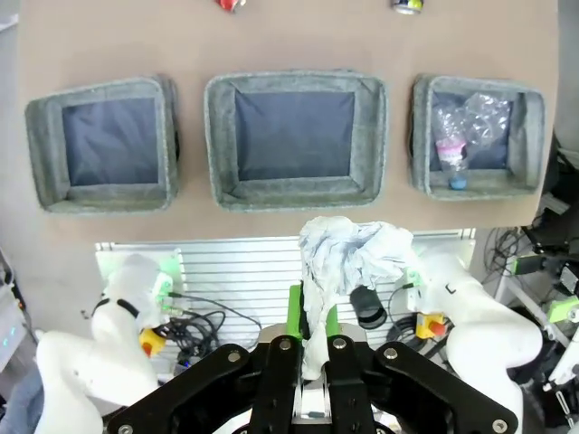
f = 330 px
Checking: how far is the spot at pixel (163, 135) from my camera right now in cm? ~46.4 cm
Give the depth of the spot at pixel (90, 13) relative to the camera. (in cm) ~43.1 cm
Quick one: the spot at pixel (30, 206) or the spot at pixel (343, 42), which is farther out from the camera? the spot at pixel (30, 206)
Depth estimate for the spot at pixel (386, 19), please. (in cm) ~49.1 cm
